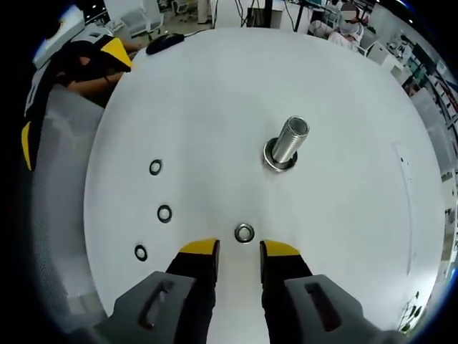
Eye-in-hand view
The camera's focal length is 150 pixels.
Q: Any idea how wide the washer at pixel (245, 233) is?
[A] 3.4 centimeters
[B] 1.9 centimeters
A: [B]
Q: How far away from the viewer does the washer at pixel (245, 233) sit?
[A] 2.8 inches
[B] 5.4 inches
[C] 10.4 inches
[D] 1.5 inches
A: [B]
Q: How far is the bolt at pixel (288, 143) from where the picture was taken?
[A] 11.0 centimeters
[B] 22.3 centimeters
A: [A]
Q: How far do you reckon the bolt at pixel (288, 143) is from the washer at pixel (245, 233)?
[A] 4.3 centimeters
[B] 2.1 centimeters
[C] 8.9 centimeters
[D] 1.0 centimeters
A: [C]
